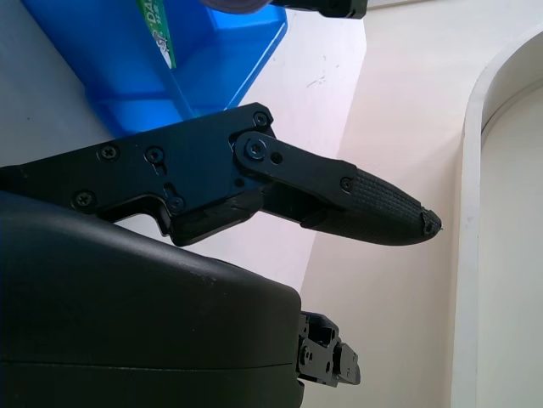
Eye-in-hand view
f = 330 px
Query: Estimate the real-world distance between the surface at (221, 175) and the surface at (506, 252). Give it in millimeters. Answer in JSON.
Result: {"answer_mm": 680}
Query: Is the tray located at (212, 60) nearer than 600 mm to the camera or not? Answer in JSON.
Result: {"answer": true}
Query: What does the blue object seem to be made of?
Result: Plastic
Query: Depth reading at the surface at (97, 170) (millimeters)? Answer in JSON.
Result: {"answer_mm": 74}
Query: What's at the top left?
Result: A blue plastic container
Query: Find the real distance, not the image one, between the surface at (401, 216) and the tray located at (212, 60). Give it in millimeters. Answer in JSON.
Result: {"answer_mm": 216}
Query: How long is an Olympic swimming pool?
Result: An Olympic swimming pool is 50 metres long.
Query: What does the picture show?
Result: A black robotic gripper reaches over a pale surface, with a blue plastic container holding a green packaged item nearby.
